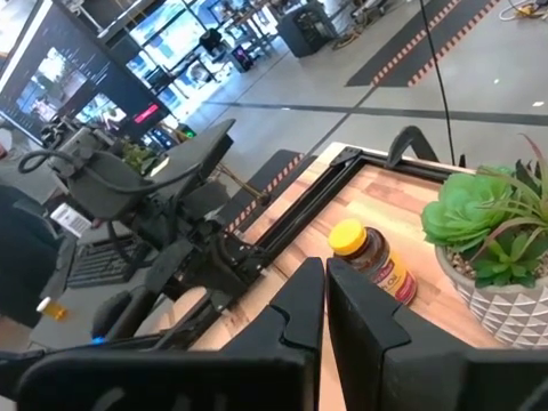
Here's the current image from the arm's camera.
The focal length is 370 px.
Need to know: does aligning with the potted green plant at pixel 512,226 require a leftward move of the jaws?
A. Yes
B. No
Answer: B.
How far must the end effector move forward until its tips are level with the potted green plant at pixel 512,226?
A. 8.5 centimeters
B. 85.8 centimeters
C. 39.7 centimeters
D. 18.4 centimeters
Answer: D.
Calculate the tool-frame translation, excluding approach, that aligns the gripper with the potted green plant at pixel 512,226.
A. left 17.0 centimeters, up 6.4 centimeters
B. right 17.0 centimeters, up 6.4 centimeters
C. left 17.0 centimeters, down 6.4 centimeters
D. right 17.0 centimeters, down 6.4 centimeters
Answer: D.
